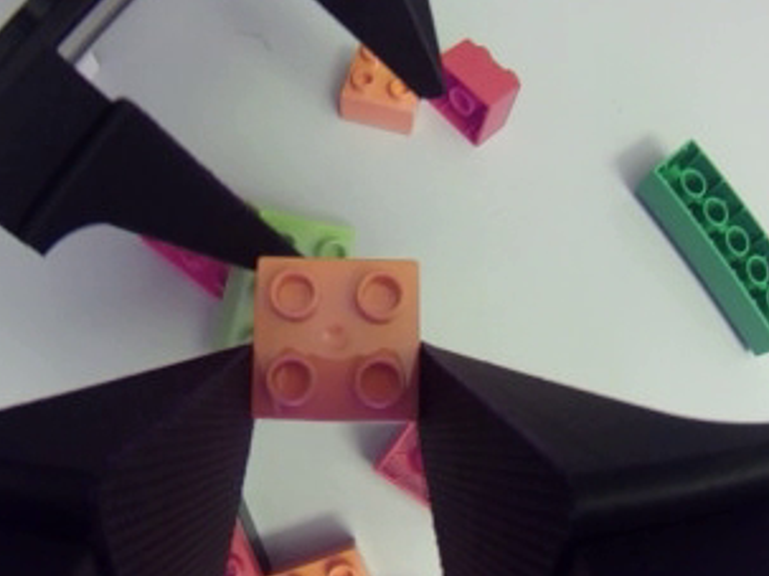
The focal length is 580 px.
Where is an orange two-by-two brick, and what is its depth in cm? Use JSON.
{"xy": [338, 338], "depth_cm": 10.7}
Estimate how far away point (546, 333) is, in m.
0.21
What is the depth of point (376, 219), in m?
0.23
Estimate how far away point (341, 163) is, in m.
0.24
